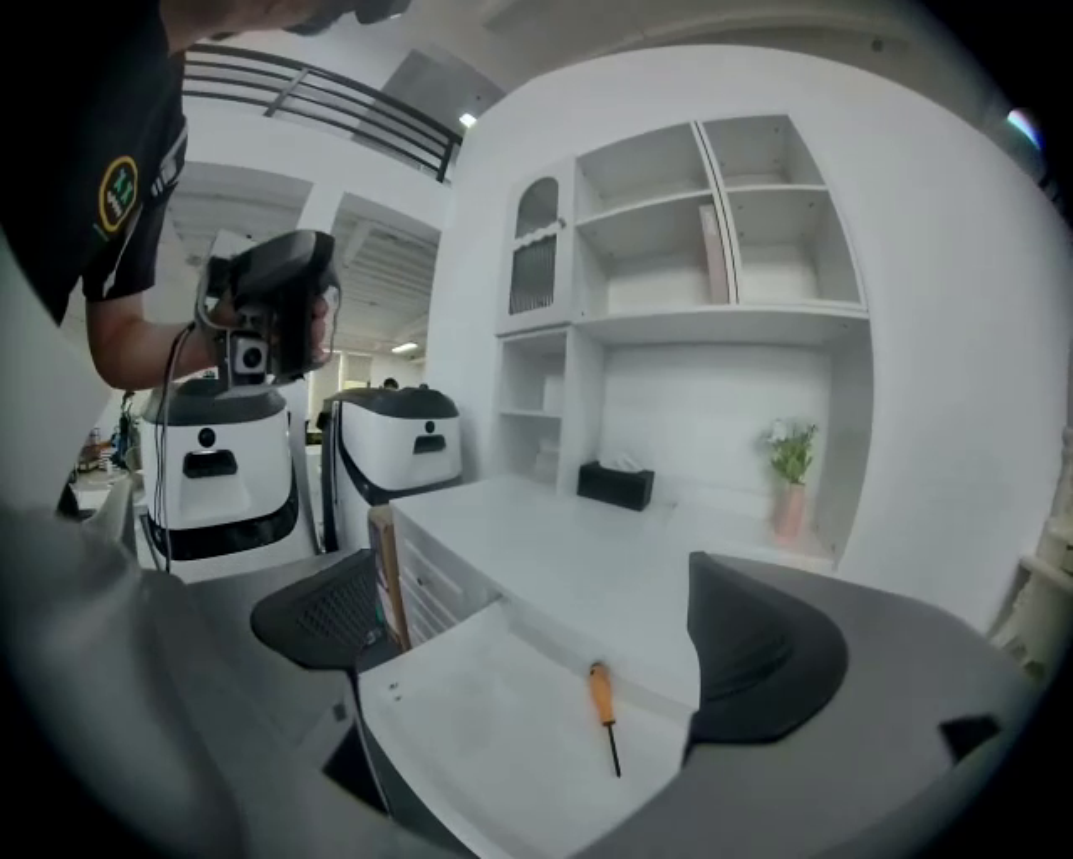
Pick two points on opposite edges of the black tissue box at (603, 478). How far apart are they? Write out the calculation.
Real span ≈ 22.2 cm
Edge pixels: (578, 471), (651, 491)
Span in pixels = √((651 − 578)² + (491 − 471)²) = 76 px
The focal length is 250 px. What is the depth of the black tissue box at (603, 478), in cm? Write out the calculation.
Depth = focal length × real span ÷ span in pixels = 250 × 22.2 ÷ 76 = 73.0 cm
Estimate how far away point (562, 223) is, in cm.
64.0
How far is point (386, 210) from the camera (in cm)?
123.9
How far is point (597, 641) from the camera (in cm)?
24.7
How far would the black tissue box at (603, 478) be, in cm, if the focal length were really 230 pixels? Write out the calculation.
Depth = focal length × real span ÷ span in pixels = 230 × 22.2 ÷ 76 = 67.2 cm
